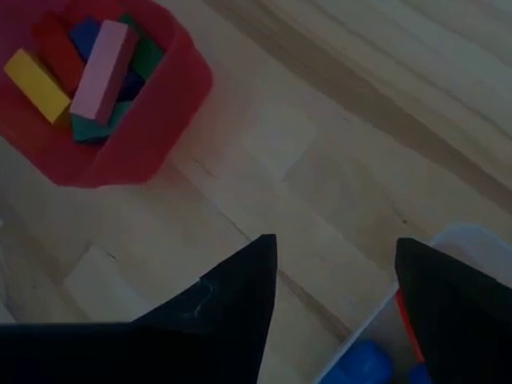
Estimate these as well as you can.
fingertip plane to the long pink block at (116, 42) ... 7.4 inches
fingertips → the blue block at (84, 32) ... 11.7 inches
the long red block at (59, 56) offset from fingertips ... left 8.4 inches, then up 2.1 inches, then forward 8.4 inches
hand move to the green block at (147, 56) ... left 5.2 inches, then up 2.1 inches, then forward 7.7 inches
